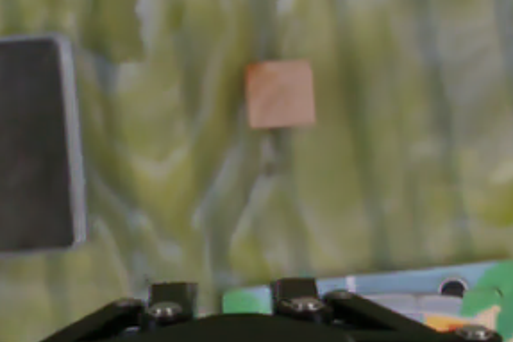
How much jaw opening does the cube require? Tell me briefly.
Around 0.03 metres, I'd say.
